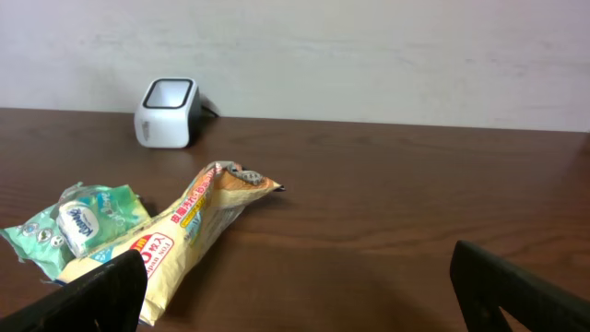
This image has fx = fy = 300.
[request] Which way should the white barcode scanner slide to reach the farther side edge of the photo, left or right?
Options: left | right
[reply] right
[request] If a cord tied at the lens exactly reached the white barcode scanner, would it be too short for the teal packet near (x=99, y=213)?
Options: yes | no
[reply] no
[request] If this picture were projected onto a screen, which side would the white barcode scanner be on for the audience in front: left or right?
Options: right | left
[reply] left
[request] In a 1x2 grid whose cells are indexed by decreasing x, which cell contains the yellow snack bag near (x=172, y=241), column 0 or column 1?
Options: column 0 | column 1
[reply] column 1
[request] Suppose a haze effect is added that grows stronger toward the top of the picture; which of the white barcode scanner or the teal packet near (x=99, y=213) looks hazier?
Options: the white barcode scanner | the teal packet
[reply] the white barcode scanner
